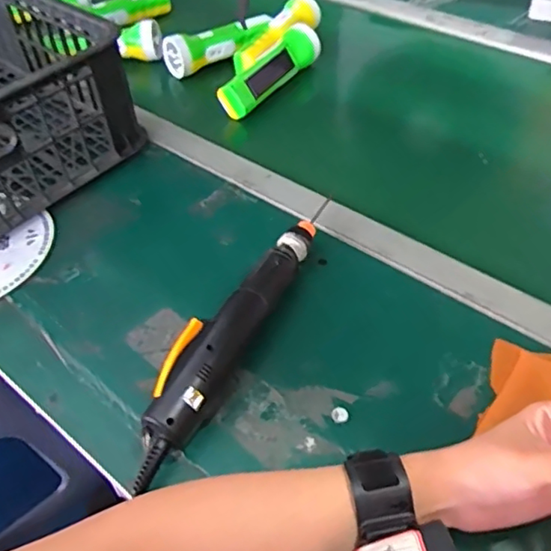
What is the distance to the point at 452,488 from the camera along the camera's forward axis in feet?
1.155

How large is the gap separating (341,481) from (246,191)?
0.354 metres

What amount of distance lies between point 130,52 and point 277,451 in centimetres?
62.5

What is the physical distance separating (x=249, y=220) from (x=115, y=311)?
0.536ft

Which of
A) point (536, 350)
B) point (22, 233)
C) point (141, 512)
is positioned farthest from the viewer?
point (22, 233)

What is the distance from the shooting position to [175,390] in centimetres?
43.1

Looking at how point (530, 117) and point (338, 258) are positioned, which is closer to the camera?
point (338, 258)

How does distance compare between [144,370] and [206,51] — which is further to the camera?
[206,51]

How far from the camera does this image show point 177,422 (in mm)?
418

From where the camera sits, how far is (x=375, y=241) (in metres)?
0.576

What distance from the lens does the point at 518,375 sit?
452 mm

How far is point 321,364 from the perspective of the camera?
489 mm

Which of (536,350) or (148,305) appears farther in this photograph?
(148,305)

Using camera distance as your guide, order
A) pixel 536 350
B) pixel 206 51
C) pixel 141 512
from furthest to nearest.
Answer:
1. pixel 206 51
2. pixel 536 350
3. pixel 141 512

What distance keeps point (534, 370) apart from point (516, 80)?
566 millimetres

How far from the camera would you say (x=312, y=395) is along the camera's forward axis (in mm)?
466

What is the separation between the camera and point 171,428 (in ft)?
1.363

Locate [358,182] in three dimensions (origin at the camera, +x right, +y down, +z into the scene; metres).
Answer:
(0.145, -0.162, 1.013)

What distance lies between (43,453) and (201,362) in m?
0.584

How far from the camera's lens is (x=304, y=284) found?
0.552 meters

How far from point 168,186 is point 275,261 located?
20.0 cm

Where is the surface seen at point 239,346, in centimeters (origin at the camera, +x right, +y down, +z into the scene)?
(-3.0, 5.8, 47.4)

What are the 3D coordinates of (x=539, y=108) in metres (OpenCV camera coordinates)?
(0.387, -0.246, 0.856)
